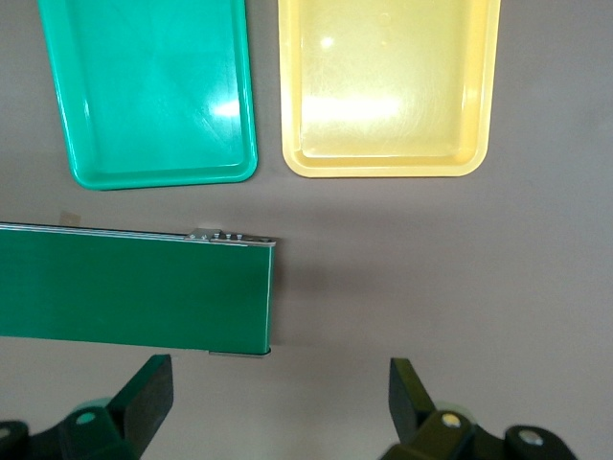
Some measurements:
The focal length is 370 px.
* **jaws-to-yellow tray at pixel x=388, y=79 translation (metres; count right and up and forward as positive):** (0.12, 0.22, 0.35)
